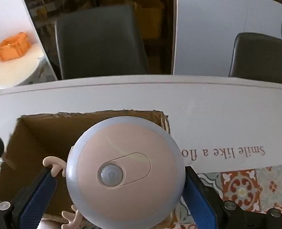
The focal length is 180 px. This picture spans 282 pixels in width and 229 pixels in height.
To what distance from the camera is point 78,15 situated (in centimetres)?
67.0

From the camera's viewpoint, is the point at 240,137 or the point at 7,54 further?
the point at 7,54

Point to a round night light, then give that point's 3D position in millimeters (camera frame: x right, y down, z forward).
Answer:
(126, 174), at (-7, 31, 88)

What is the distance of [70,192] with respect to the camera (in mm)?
86

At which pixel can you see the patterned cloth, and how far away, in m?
[244,188], 0.307 m

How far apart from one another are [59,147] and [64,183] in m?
0.079

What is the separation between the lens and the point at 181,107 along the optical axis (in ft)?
1.462

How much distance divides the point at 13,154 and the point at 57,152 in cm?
12.1

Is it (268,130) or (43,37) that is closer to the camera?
(268,130)

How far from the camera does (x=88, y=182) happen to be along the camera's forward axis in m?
0.085

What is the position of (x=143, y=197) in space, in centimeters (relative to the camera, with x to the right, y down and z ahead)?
(0.2, 4.3, 8.6)

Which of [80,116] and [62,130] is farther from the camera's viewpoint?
[62,130]

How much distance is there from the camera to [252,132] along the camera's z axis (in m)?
0.391

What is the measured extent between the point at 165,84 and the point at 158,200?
43.6 centimetres

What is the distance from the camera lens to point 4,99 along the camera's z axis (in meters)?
0.501

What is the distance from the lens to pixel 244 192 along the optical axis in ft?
0.990

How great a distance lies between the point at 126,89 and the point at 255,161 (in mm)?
385

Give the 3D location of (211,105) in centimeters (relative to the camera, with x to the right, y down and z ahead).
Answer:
(18.9, -2.6, 44.9)

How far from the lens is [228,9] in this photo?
27.91 inches
